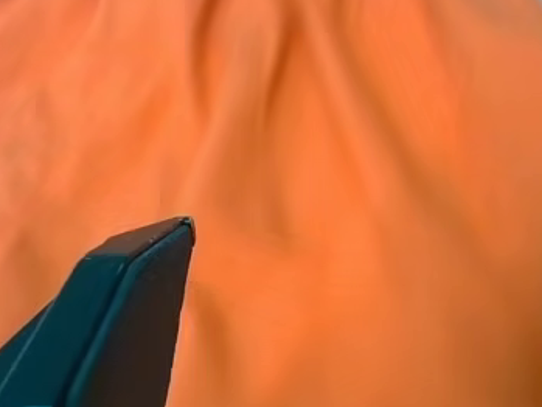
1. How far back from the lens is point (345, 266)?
around 21.0 centimetres
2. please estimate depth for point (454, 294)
around 19.1 centimetres
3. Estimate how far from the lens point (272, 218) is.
around 22.7 centimetres
